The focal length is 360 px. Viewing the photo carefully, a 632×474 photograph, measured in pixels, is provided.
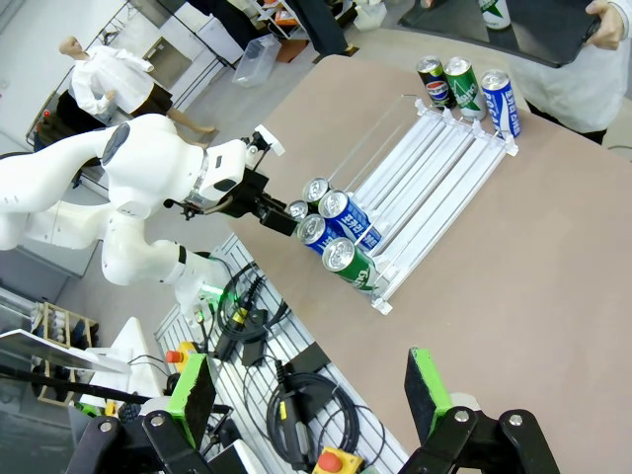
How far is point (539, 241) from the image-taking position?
48.2 cm

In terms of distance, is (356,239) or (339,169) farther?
(339,169)

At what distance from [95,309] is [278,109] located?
3.40m

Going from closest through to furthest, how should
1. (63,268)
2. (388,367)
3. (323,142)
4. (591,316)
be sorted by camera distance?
(591,316), (388,367), (323,142), (63,268)

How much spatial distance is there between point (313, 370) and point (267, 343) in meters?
0.17

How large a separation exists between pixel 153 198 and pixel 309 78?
0.74 meters

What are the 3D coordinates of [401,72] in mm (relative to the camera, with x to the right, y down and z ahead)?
(213, -431, 813)

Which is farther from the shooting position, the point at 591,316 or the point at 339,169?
the point at 339,169

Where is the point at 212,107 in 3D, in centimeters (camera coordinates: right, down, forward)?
(-110.1, -146.9, 354.4)

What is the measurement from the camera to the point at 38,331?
2.55 metres

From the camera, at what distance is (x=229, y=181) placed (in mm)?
478

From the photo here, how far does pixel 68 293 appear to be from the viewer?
4.09 metres

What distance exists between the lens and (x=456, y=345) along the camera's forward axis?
1.633 ft

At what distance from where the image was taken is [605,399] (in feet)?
1.10

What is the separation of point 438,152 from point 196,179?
444mm

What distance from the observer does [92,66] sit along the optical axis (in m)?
2.22

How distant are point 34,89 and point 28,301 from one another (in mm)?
2586

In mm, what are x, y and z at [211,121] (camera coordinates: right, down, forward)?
(-1049, -1238, 3381)

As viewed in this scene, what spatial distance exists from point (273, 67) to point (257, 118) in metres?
0.69

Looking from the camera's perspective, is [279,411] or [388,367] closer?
[388,367]

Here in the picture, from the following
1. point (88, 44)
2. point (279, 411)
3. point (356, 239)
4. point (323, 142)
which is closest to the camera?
point (356, 239)

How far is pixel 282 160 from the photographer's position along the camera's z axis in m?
0.92

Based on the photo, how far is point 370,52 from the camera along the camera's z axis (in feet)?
7.81
